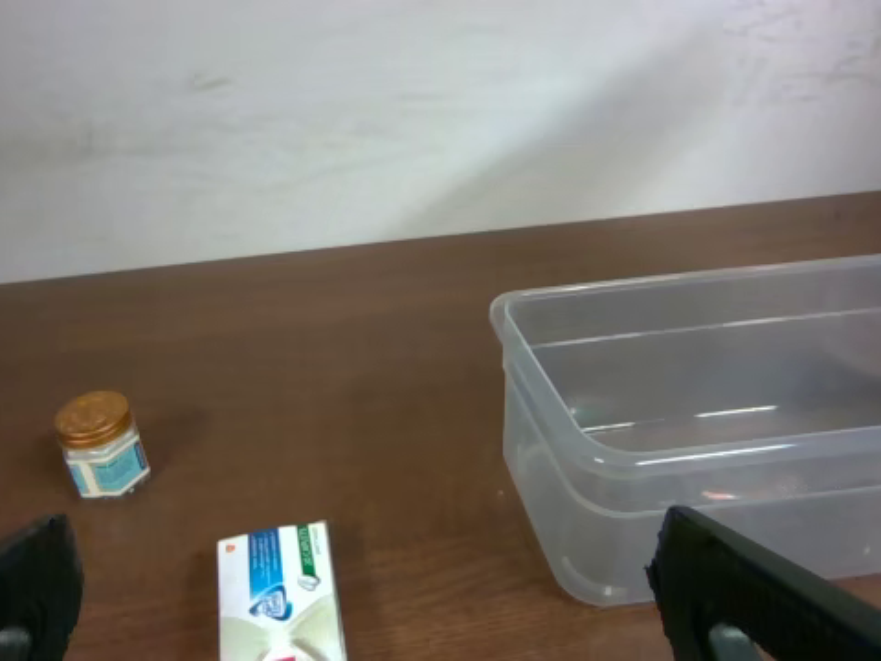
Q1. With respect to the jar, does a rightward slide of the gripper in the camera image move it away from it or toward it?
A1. away from it

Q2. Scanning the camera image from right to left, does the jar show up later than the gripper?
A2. yes

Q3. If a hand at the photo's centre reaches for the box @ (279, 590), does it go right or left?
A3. left

